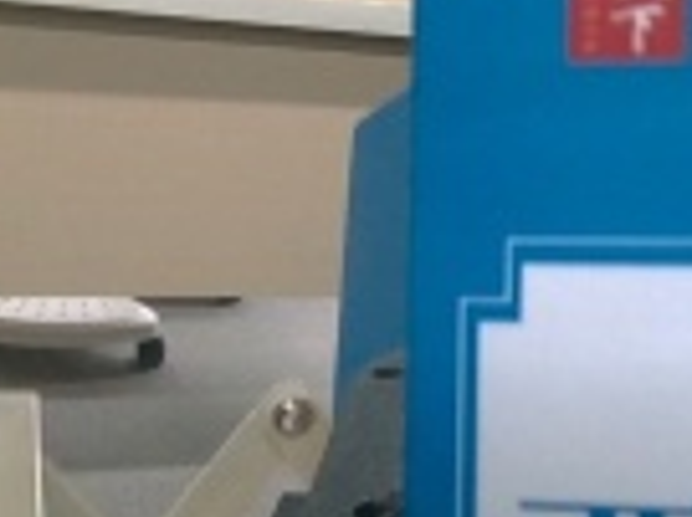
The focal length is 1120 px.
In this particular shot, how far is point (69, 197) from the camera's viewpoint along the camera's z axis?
1432 millimetres

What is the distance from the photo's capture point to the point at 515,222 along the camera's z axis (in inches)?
2.73

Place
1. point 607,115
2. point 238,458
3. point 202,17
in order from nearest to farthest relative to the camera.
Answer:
point 607,115 < point 238,458 < point 202,17

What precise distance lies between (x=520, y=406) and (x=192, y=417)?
1849mm

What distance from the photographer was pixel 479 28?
70mm

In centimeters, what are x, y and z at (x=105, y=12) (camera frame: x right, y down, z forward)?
(-26.6, -27.7, 136.0)

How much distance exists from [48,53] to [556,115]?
1.360 metres

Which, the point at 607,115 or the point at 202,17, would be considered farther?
the point at 202,17

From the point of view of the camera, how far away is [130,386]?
6.459ft

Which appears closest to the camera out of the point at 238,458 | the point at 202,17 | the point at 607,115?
the point at 607,115

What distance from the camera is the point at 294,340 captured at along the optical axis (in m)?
2.192

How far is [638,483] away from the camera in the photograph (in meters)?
0.067

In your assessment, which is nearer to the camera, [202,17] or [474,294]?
[474,294]

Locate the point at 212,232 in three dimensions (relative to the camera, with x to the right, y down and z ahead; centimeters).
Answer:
(-16.4, -2.9, 148.6)

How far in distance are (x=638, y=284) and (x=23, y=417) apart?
0.641 feet

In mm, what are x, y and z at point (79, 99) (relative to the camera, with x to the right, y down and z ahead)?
(-304, -182, 1392)

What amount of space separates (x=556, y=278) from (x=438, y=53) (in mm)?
16

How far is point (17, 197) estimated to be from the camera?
1420mm

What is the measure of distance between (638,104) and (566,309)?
13 mm

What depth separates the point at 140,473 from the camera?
1711mm

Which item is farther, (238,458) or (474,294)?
(238,458)

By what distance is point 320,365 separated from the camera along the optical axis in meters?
2.094

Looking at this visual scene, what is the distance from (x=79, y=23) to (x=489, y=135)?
1350mm
